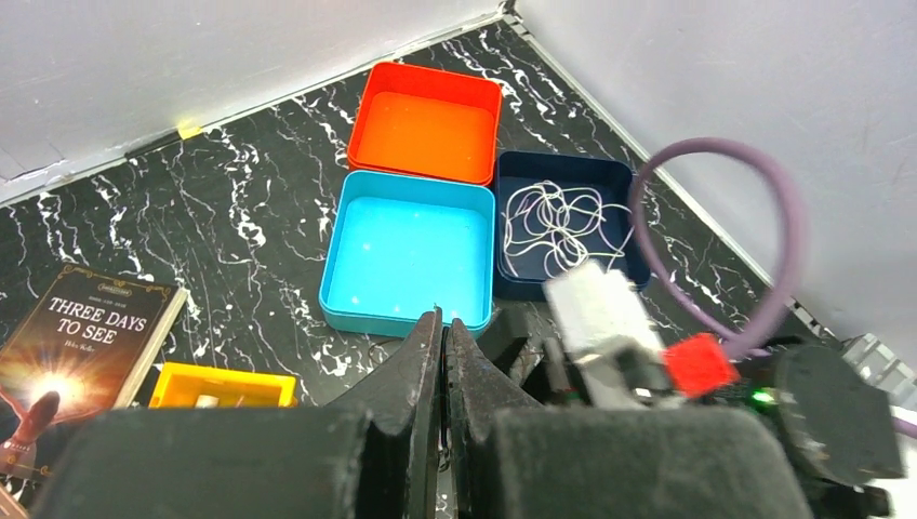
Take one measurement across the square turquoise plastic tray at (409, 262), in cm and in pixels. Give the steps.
Real span ≈ 19.6 cm
Edge pixels: (401, 336), (419, 177)
Span in pixels = sqrt((419 - 401)^2 + (336 - 177)^2) = 160 px
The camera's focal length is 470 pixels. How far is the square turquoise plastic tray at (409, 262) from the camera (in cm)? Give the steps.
Distance = focal length * real span / span in pixels = 470 * 19.6 / 160 = 57.6 cm
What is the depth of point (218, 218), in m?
0.577
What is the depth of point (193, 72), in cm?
59.0
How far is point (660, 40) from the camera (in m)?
0.639
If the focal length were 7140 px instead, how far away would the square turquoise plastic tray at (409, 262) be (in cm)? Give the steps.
Distance = focal length * real span / span in pixels = 7140 * 19.6 / 160 = 874.6 cm
